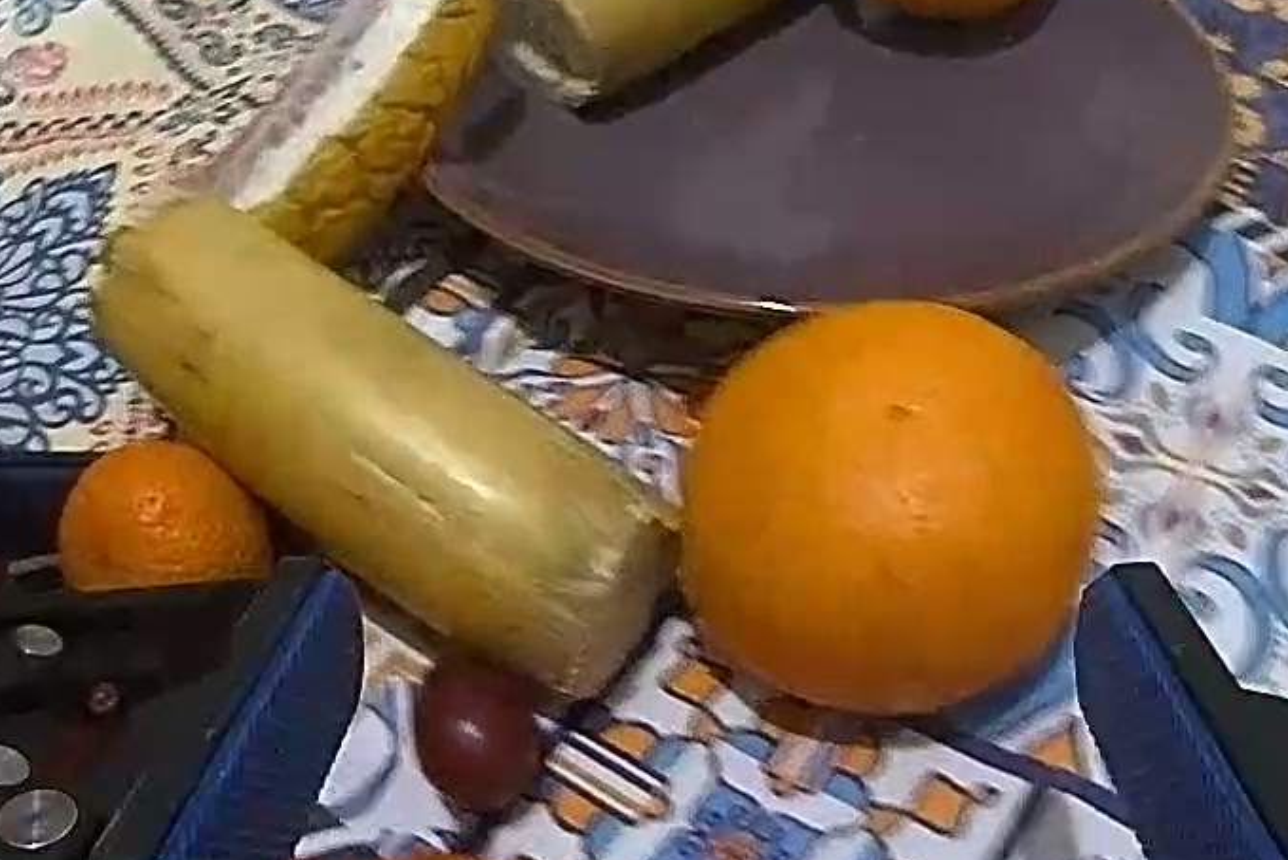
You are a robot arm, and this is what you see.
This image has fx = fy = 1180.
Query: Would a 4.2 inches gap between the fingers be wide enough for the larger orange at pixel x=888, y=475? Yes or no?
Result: yes
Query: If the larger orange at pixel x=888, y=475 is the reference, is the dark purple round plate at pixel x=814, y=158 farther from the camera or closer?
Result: farther
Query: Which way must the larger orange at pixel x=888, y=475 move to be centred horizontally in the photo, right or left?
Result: left
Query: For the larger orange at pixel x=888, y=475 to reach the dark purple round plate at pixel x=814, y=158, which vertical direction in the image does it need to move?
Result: up
